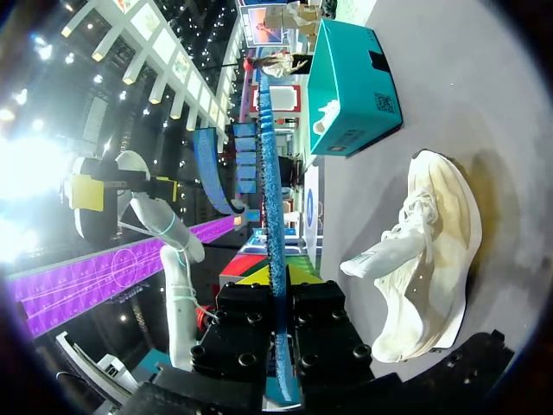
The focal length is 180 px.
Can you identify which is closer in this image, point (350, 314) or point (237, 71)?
point (350, 314)

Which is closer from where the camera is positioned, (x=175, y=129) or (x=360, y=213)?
(x=360, y=213)

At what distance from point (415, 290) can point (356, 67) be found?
382 mm

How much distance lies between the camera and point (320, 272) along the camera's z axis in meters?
0.99

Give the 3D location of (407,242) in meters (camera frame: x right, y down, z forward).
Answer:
(0.126, 0.044, 0.147)

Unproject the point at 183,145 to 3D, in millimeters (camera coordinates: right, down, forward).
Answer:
(-4047, -2221, 6718)

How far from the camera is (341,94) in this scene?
27.7 cm

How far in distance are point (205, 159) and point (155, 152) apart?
2315mm

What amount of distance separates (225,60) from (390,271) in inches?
397.92

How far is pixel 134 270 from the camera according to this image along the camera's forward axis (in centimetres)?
413.0

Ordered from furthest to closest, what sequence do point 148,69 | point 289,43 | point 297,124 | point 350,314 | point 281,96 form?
point 297,124
point 281,96
point 289,43
point 148,69
point 350,314

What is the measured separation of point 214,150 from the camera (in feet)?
23.50

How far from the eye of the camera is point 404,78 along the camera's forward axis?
23.7 centimetres

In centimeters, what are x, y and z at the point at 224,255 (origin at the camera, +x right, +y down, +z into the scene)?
(-235.0, 238.6, 721.2)

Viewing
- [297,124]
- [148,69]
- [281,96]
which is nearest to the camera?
[148,69]

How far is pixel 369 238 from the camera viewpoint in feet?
1.47

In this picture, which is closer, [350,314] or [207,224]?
[350,314]

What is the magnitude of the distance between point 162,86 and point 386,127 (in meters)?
7.19

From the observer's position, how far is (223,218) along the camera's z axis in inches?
326.29

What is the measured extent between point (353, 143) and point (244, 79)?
899.6 cm

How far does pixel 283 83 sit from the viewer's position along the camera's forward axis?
22.753 feet

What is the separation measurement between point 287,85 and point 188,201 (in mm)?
6713

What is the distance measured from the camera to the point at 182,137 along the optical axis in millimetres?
6589
